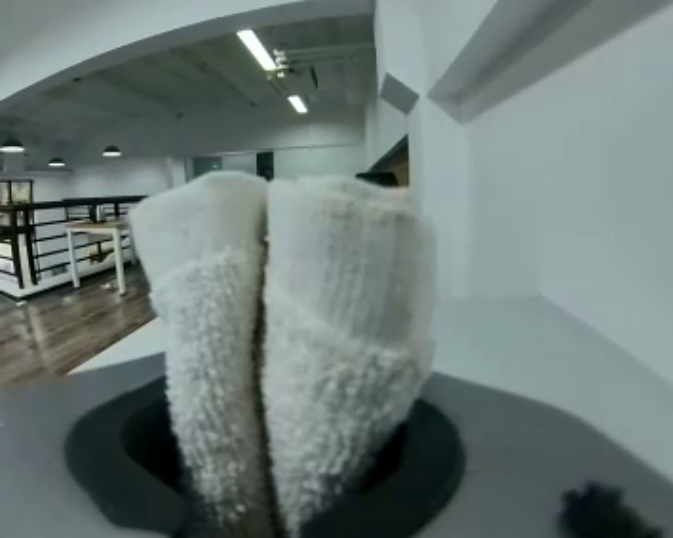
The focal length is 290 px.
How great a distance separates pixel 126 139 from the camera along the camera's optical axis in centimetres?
386.0

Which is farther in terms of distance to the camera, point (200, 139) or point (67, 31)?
point (200, 139)

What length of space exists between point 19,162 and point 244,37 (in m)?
5.379

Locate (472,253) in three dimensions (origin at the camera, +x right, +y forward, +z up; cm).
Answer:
(60.9, 127.4, 5.2)

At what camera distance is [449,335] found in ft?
2.006

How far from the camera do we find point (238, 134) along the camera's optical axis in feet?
15.387

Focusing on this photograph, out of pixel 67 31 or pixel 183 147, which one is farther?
pixel 183 147

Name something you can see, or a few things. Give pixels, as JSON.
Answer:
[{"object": "cloth", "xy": [289, 339]}]

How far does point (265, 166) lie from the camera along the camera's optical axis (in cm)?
502.5

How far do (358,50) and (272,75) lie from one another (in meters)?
1.429

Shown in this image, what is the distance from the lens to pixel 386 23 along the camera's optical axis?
113.7cm

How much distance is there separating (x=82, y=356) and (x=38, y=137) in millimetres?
5289

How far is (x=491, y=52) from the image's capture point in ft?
2.423

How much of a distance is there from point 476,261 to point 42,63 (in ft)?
11.750

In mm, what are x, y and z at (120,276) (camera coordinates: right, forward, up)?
(-2193, 2456, -175)

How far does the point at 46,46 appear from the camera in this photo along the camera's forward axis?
1.197 m

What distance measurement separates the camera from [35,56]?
1215 mm

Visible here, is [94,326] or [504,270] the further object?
[94,326]
